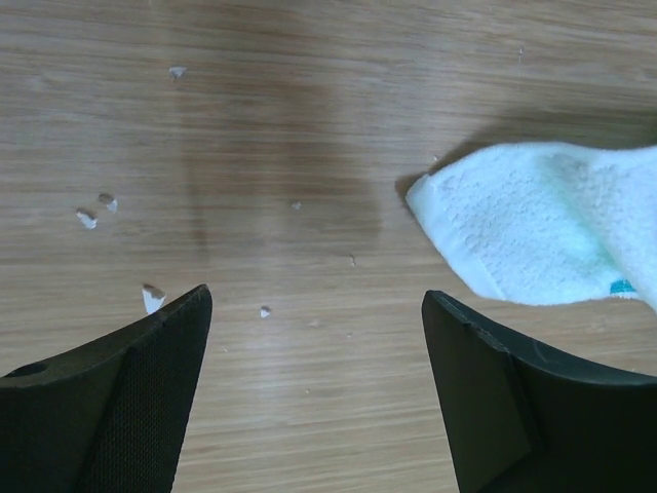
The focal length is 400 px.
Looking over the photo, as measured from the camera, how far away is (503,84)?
145 millimetres

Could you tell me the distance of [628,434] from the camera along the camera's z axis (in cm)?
5.4

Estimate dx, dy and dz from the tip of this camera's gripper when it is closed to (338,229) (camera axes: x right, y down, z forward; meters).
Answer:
(0.007, -0.026, 0.015)

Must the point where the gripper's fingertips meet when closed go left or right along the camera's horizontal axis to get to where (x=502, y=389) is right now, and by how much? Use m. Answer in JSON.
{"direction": "right", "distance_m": 0.041}

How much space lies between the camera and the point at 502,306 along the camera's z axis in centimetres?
20.9

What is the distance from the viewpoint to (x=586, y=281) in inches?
7.40

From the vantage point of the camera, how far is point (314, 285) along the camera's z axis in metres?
0.178

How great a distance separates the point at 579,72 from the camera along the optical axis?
14.8 cm

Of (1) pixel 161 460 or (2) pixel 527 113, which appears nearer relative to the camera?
(1) pixel 161 460

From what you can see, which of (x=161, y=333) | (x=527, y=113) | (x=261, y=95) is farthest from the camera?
(x=527, y=113)

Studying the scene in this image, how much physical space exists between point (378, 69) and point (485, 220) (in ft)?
0.248

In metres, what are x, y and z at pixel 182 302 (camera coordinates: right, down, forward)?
(-0.046, 0.017, 0.126)

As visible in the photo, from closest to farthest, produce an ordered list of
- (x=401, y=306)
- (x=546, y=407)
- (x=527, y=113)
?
(x=546, y=407) → (x=527, y=113) → (x=401, y=306)

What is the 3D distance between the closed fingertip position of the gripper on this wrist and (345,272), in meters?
0.031

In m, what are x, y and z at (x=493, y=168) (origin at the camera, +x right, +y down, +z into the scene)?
(0.064, -0.031, 0.157)

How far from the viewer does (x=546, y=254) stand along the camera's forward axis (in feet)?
0.584

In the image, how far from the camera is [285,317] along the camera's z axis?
185mm

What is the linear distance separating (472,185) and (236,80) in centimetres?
9.7

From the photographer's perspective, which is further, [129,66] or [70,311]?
[70,311]

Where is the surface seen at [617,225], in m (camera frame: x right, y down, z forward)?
(0.112, -0.009, 0.156)

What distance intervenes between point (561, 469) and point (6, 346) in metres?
0.198

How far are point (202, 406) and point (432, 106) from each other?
178 millimetres

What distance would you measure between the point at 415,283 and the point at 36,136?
15.6cm

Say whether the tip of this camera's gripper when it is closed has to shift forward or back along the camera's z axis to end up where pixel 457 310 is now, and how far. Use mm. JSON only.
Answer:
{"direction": "back", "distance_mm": 30}

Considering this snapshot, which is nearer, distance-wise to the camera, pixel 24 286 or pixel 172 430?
pixel 172 430

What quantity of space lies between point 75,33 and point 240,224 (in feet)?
0.252

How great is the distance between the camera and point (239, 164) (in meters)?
0.143
